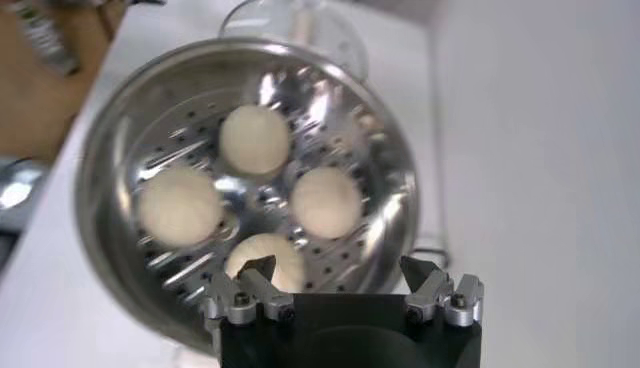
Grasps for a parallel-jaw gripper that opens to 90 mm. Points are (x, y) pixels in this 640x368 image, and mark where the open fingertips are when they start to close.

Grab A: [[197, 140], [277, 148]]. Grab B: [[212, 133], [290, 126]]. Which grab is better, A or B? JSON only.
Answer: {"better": "B", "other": "finger_hits_object"}

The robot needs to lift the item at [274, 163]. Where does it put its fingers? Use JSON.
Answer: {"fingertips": [[213, 137], [295, 150]]}

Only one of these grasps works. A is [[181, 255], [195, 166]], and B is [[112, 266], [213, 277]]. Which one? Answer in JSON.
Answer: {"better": "A", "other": "misses"}

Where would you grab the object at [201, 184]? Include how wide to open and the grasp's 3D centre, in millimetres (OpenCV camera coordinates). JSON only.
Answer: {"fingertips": [[131, 210], [232, 211]], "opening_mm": 90, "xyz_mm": [-133, 24, 311]}

